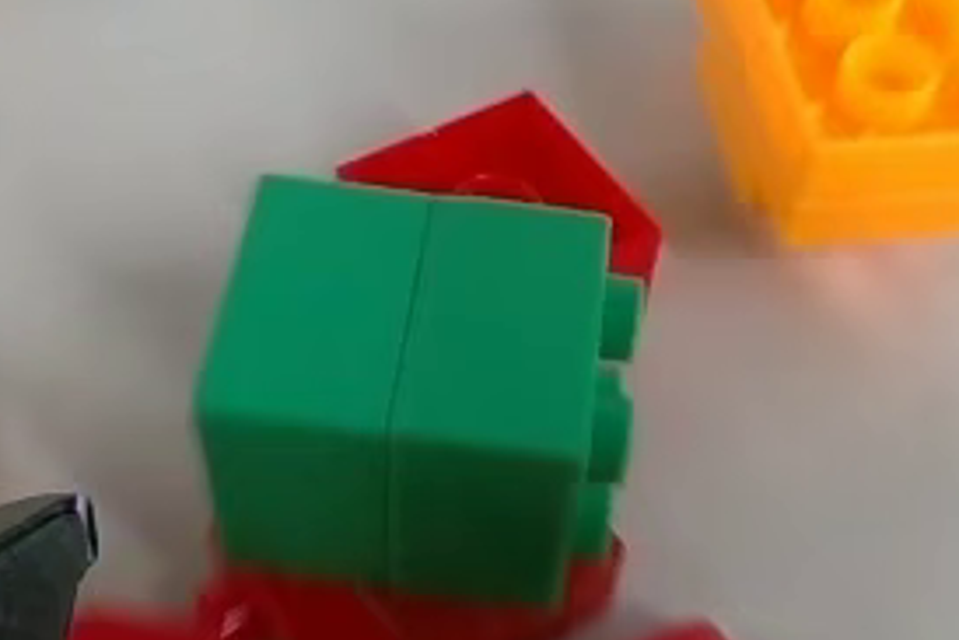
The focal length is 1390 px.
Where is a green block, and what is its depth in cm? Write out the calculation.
Pixel: (306, 340)
Edges: (280, 567), (328, 182)
Span in pixels = sqrt((328 - 280)^2 + (567 - 182)^2) = 388 px
True span: about 4.0 cm
Distance = focal length * true span / span in pixels = 1390 * 4.0 / 388 = 14.3 cm
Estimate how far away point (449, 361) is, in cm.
13.1
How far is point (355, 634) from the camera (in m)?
0.143
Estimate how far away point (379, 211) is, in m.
0.142
